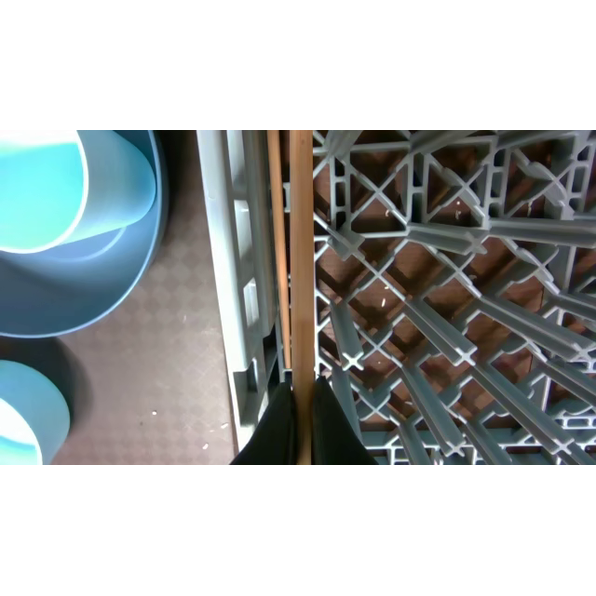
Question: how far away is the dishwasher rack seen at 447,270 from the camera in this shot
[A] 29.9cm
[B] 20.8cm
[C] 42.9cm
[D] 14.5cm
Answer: B

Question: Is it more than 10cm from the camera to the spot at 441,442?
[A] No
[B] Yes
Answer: B

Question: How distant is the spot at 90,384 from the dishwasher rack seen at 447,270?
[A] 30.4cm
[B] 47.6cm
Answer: A

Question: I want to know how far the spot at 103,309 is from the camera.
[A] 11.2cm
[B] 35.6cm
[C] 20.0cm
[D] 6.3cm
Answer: C

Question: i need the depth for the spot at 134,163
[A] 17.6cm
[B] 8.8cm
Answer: A

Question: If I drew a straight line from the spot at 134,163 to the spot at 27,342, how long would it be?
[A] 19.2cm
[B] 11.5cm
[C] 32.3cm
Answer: A

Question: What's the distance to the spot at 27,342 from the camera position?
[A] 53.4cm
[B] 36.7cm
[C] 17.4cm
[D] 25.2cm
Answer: D

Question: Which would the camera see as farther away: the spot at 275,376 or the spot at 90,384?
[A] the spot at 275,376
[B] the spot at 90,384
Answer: B

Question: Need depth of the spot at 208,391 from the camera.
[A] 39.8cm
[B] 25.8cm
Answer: B

